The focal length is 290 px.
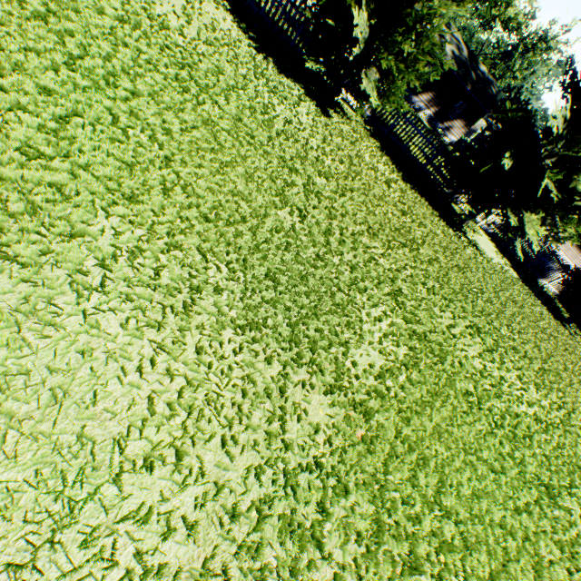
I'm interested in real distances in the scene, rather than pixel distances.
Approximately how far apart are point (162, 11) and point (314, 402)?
8.02 m

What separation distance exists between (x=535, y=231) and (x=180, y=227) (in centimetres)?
1132

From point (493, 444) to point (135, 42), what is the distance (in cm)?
867

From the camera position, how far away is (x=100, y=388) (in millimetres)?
2057

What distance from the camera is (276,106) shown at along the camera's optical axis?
7.06m

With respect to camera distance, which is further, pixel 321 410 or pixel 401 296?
pixel 401 296

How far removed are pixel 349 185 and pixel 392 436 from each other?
221 inches

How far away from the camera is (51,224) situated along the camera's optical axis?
7.89 ft

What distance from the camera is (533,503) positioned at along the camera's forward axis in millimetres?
4516

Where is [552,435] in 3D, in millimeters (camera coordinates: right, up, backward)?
(5652, -3125, -6270)

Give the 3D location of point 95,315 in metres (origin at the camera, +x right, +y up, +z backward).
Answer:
(-1.53, -0.20, -2.29)

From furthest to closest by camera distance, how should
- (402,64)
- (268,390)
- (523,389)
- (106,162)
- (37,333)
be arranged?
(402,64), (523,389), (106,162), (268,390), (37,333)

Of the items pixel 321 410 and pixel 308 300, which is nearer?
pixel 321 410

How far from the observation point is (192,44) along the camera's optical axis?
5.95 m

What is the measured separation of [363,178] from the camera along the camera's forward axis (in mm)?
7930

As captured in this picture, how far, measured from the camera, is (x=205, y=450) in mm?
2246

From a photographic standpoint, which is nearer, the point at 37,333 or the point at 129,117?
the point at 37,333

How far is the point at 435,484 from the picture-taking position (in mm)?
3467

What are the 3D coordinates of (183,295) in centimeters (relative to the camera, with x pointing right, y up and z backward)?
(-104, -5, -284)

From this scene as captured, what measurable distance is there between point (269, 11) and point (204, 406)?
12743 millimetres

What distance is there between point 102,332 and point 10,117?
2.26 metres

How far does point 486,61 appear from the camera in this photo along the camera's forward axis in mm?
46188

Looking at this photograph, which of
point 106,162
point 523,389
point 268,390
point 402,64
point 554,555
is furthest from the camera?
point 402,64
